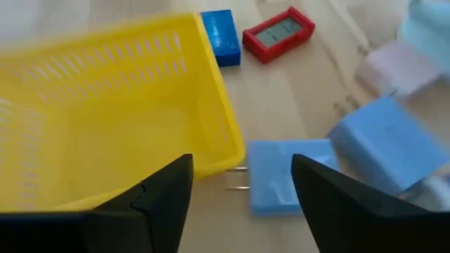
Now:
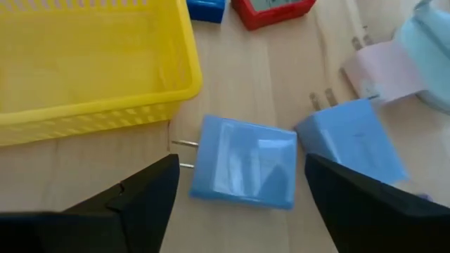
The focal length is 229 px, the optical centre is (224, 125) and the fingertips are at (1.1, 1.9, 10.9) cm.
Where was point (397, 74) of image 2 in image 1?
[409, 66]
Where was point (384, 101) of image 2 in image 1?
[406, 93]
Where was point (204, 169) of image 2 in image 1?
[260, 187]
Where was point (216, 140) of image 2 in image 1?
[263, 162]
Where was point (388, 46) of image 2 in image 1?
[393, 46]
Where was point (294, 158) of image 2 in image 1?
[336, 161]
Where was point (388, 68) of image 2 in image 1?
[399, 64]
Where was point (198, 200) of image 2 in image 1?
[259, 216]
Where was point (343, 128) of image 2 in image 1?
[372, 126]
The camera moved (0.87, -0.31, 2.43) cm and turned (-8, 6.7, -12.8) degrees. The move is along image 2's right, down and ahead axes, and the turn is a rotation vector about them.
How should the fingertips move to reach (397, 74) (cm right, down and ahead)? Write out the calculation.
In image 1: (409, 66)
Lens distortion: small, but the point shifts too little to triangulate reliably
Depth ≈ 16.2 cm
Right of the camera ≈ 12.4 cm
Down from the camera ≈ -3.7 cm
Offset = (right, down, depth) − fingertips = (12.4, -3.7, 16.2) − (1.1, 1.9, 10.9) = (11.3, -5.6, 5.3) cm
Between the fingers? no
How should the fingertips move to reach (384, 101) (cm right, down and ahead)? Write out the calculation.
In image 1: (406, 93)
Lens distortion: small, but the point shifts too little to triangulate reliably
Depth ≈ 15.9 cm
Right of the camera = (x − centre x) × depth ÷ focal length = (384 − 224) × 15.9 ÷ 229 = 11.1 cm
Down from the camera = (y − centre y) × depth ÷ focal length = (101 − 125) × 15.9 ÷ 229 = -1.7 cm
Offset = (right, down, depth) − fingertips = (11.1, -1.7, 15.9) − (1.1, 1.9, 10.9) = (10.0, -3.6, 5.0) cm
Between the fingers? no
